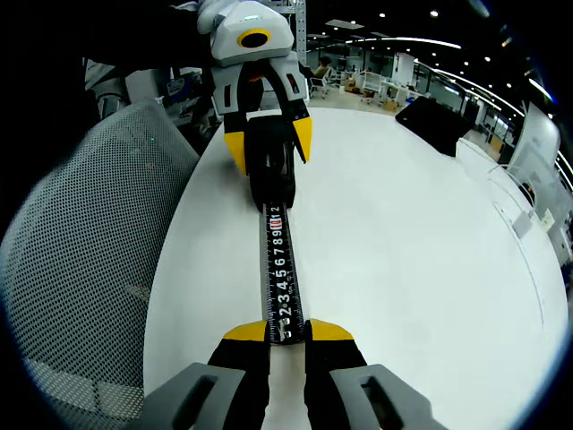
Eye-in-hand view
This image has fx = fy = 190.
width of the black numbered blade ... 2.1 centimetres.
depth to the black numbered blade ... 12.7 centimetres.
